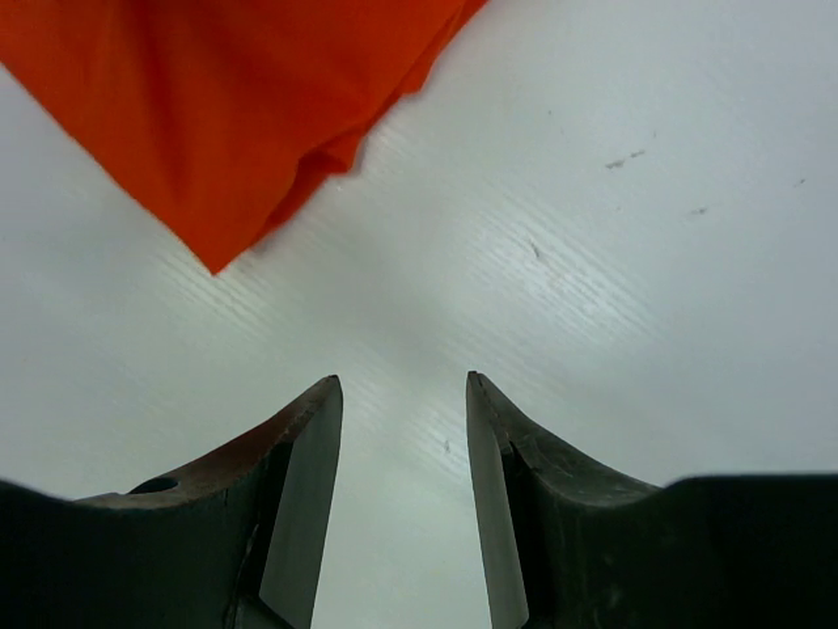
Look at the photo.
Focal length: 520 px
<question>On which side, left or right, of the fingers is the orange cloth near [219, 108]?</question>
<answer>Left.</answer>
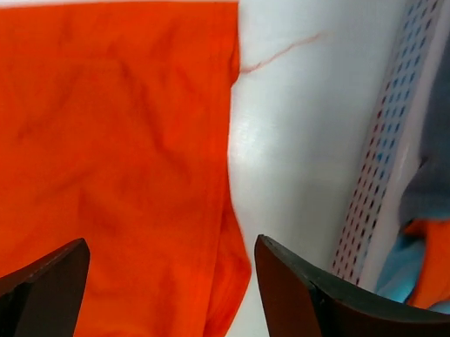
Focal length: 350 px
<question>On which side, left or right, of the fingers is the orange cloth near [438, 284]?</question>
<answer>Right.</answer>
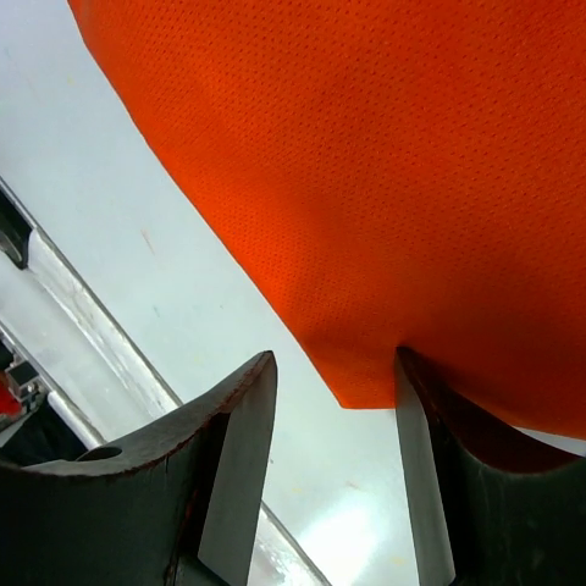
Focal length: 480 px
<question>On which side, left or right, of the fingers is the orange cloth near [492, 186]?</question>
<answer>Right.</answer>
